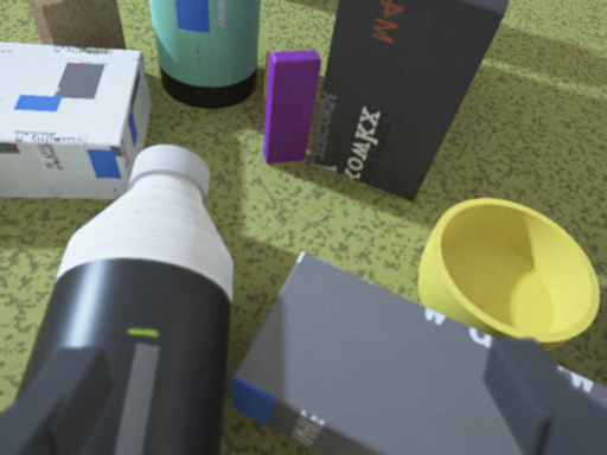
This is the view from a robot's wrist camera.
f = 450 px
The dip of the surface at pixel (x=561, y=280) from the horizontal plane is 84°.
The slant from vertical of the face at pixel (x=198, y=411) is 37°.
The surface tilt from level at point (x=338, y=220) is 0°.
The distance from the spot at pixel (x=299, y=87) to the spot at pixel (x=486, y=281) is 5 inches.
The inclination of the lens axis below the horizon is 52°.
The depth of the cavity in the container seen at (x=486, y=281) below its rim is 1 inch.
